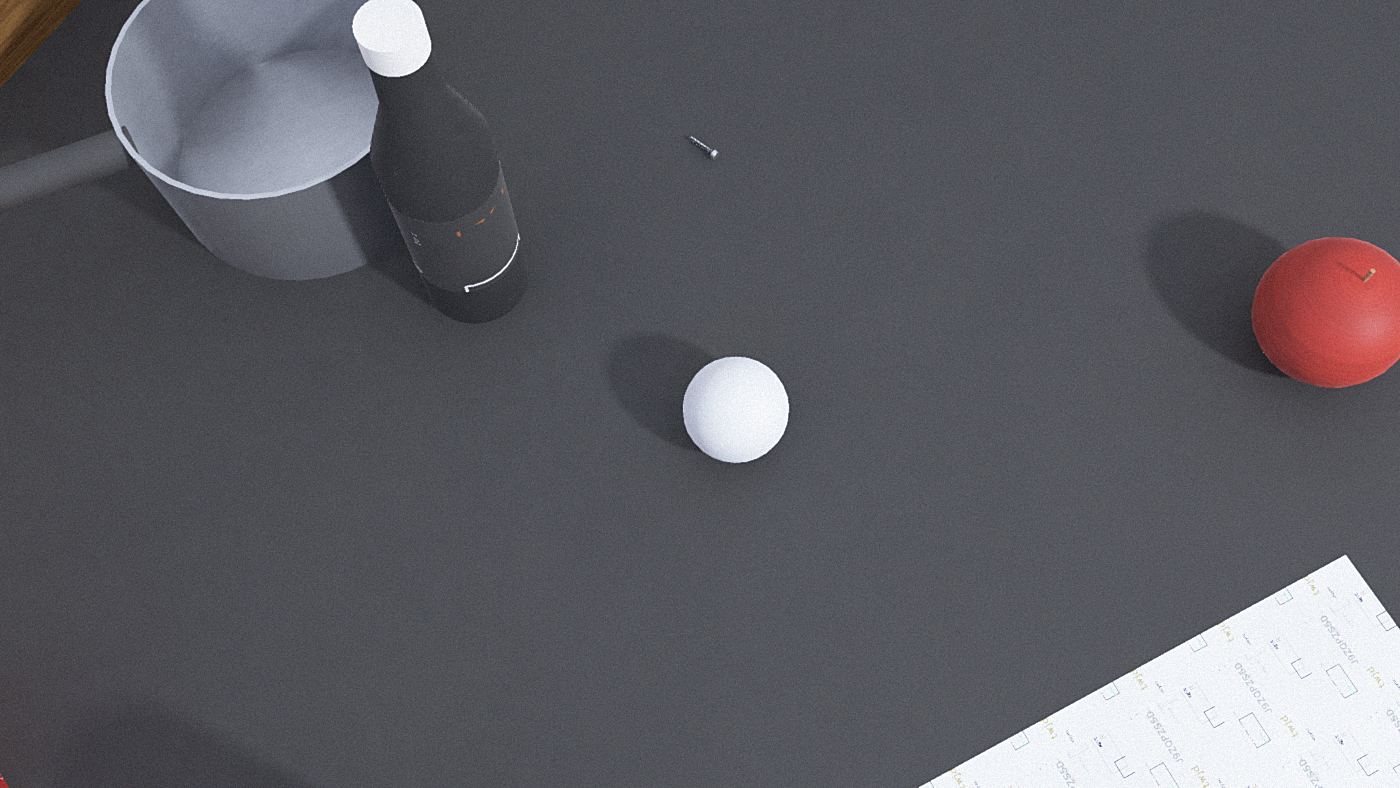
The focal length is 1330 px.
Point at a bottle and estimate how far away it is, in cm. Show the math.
Pixel: (439, 171)
Endpoints: (377, 175), (493, 143)
Size in pixels = sqrt((493 - 377)^2 + (175 - 143)^2) = 120 px
Physical size: about 5.8 cm
Depth = focal length * physical size / size in pixels = 1330 * 5.8 / 120 = 64.3 cm
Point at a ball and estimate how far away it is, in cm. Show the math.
Pixel: (735, 409)
Endpoints: (683, 410), (788, 410)
Size in pixels = 788 - 683 = 105 px
Physical size: about 5.5 cm
Depth = focal length * physical size / size in pixels = 1330 * 5.5 / 105 = 69.7 cm
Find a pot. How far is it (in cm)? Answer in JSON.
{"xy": [240, 133], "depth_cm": 81.5}
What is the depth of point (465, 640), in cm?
69.6
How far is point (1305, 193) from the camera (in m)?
0.795
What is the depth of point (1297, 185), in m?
0.797
